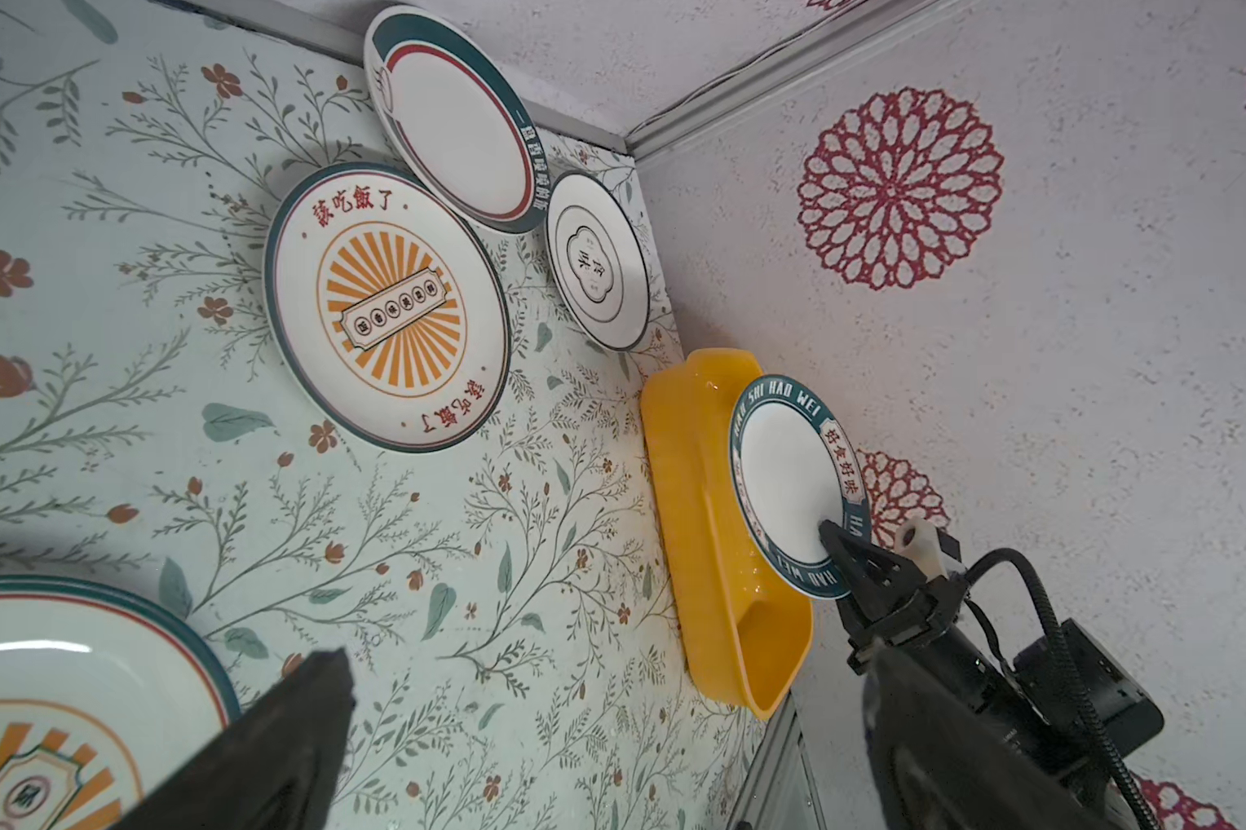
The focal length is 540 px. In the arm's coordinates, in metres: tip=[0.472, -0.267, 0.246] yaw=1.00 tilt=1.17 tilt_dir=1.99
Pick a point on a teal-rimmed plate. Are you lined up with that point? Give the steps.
Teal-rimmed plate: pixel (452, 116)
Spot straight below the gripper: (145, 650)
Error right in the image ≈ 0.108 m
Error up in the image ≈ 0.368 m
Image right, in the arm's axes = (cos(yaw), sin(yaw)) = (cos(1.00), sin(1.00)) = (0.540, 0.841)
Image up, in the arm's axes = (-sin(yaw), cos(yaw)) = (-0.841, 0.540)
Move = error right · image right + error up · image up = 0.108 · (0.540, 0.841) + 0.368 · (-0.841, 0.540) = (-0.251, 0.290) m
Target = tip + move = (0.472, -0.267) + (-0.251, 0.290) = (0.221, 0.023) m
Length of the move = √((-0.251)² + 0.290²) = 0.384 m
Lined up (within 0.02 m)? 0.384 ≥ 0.02, so no
